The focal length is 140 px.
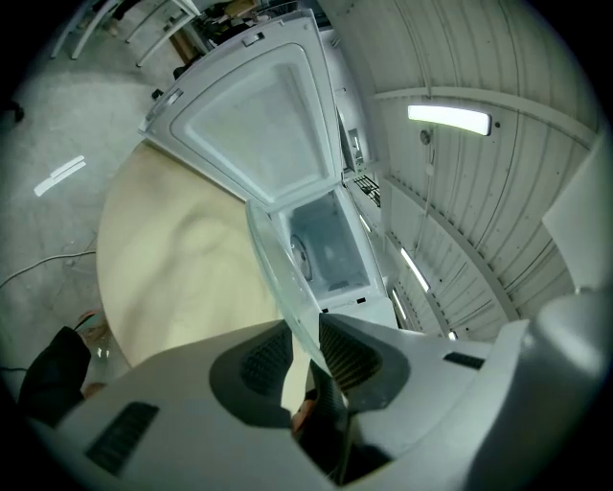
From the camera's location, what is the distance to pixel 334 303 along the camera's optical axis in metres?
0.368

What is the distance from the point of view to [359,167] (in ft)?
9.334

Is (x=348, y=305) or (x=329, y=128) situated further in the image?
(x=348, y=305)

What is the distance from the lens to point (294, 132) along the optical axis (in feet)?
0.667

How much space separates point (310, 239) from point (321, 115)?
517 millimetres

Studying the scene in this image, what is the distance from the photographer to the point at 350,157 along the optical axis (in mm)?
2573

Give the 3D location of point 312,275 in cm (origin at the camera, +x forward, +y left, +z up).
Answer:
(56.9, -3.1, -11.8)

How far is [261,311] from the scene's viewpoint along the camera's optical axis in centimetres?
26.5

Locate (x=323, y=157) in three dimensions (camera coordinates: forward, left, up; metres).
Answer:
(0.271, -0.038, 0.183)

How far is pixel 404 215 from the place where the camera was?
327.4 cm

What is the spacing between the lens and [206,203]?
0.217 meters

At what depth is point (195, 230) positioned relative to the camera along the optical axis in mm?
184

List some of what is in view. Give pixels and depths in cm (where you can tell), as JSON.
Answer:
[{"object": "plate", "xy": [278, 253]}, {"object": "table", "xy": [164, 279]}, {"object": "open microwave", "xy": [330, 251], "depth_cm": 63.9}]

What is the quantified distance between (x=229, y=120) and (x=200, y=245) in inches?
7.21

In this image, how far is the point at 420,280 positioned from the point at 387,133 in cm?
331.1

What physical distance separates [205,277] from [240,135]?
216mm

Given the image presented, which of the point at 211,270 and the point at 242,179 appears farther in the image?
the point at 242,179
